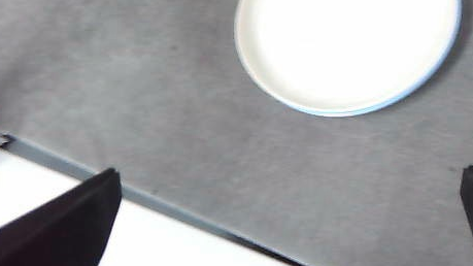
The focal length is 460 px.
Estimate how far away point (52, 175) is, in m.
0.506
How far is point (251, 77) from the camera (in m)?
0.443
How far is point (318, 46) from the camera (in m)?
0.447
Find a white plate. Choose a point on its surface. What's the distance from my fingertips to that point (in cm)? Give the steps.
Where the fingertips would meet: pixel (294, 182), depth ≈ 12.3 cm
White plate: pixel (347, 20), depth ≈ 45.2 cm
Ahead = object depth − fingertip depth = 45.2 − 12.3 = 32.9 cm
Right of the fingertips ≈ 5.5 cm
Down from the fingertips ≈ -7.9 cm
Total distance = √(ahead² + right² + down²) = √(32.9² + 5.5² + (-7.9)²) = 34.3 cm
